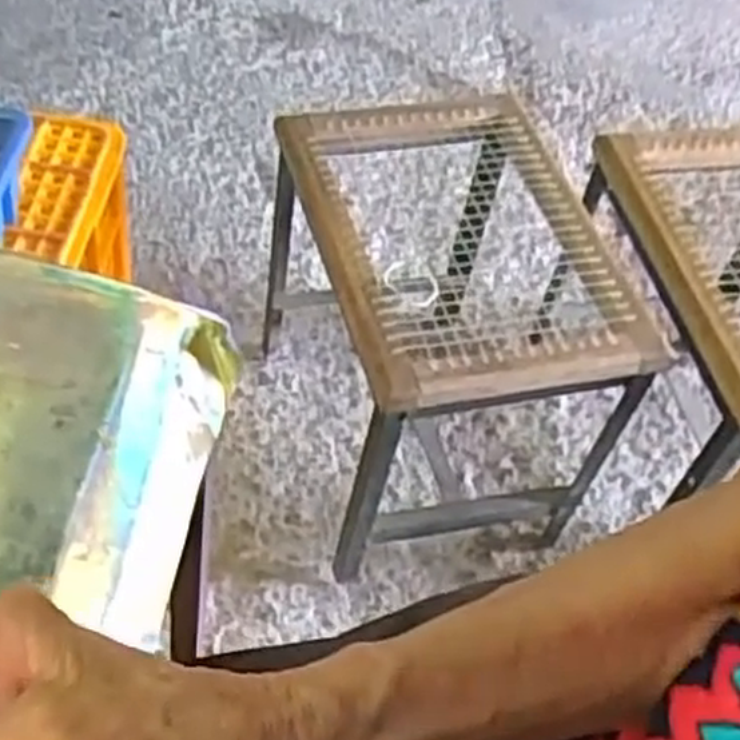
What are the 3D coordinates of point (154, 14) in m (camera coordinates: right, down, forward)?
(-0.379, -0.620, 1.860)

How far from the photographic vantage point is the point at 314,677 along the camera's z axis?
0.864 ft

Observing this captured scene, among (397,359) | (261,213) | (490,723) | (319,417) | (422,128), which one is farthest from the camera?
(261,213)

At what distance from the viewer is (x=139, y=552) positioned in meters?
0.460

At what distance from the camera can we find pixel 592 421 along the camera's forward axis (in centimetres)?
125.7

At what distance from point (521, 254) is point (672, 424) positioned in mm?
323

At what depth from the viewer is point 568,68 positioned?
1.828m

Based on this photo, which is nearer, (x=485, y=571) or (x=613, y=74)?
(x=485, y=571)

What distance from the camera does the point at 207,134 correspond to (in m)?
1.596

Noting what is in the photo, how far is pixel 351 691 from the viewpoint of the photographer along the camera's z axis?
26.2 cm

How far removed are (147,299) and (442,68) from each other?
4.473ft

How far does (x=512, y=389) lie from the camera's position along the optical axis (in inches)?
33.67

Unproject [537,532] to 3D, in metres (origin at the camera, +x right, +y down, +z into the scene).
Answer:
(0.176, 0.173, 1.143)

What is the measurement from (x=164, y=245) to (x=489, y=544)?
1.948 ft

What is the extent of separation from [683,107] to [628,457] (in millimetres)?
771

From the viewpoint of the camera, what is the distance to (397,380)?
0.825 m

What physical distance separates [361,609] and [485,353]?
0.350m

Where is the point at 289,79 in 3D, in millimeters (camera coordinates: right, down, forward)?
(-132, -464, 1727)

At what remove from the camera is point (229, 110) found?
162.7 centimetres

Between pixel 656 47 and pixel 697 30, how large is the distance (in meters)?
0.104

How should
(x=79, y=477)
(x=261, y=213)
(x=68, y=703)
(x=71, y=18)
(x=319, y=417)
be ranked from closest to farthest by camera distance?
1. (x=68, y=703)
2. (x=79, y=477)
3. (x=319, y=417)
4. (x=261, y=213)
5. (x=71, y=18)

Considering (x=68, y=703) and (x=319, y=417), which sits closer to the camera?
(x=68, y=703)

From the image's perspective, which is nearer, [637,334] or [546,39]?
[637,334]
